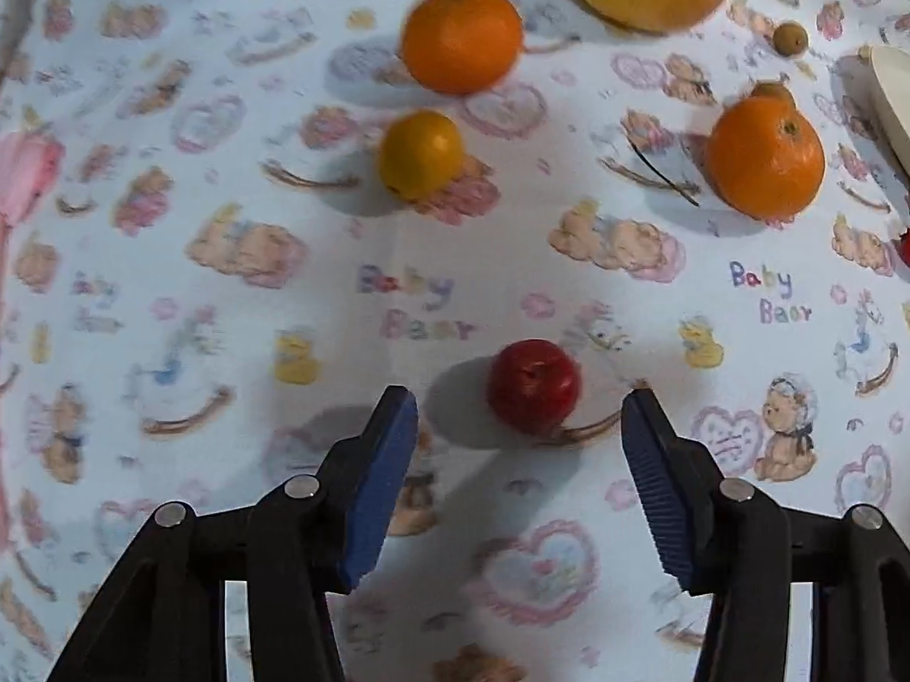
<question>If a level laser beam moves downward across the image from its top, which of the small yellow-orange fruit seen at (420, 154) or the small red fruit seen at (534, 385) does it cross first?
A) the small yellow-orange fruit
B) the small red fruit</question>
<answer>A</answer>
<question>If the photo were a map with north at the top, would the small yellow-orange fruit seen at (420, 154) be south of the small red fruit seen at (534, 385)?
A) yes
B) no</question>
<answer>B</answer>
